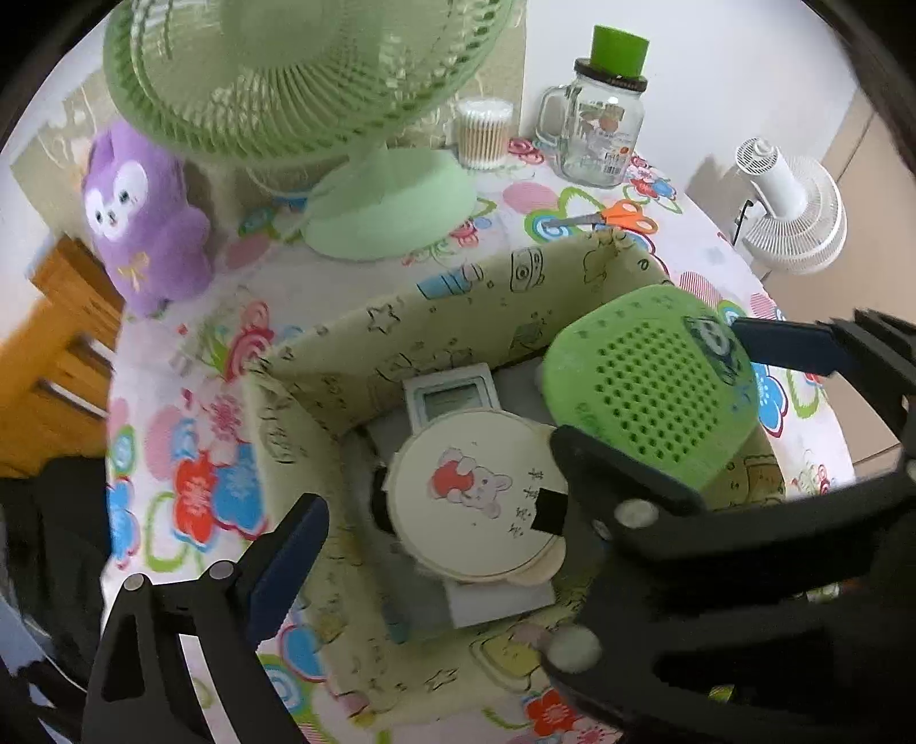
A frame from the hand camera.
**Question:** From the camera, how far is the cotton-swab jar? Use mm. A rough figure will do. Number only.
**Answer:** 264

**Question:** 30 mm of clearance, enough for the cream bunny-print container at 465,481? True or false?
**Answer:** false

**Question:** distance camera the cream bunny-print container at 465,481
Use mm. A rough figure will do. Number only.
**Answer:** 139

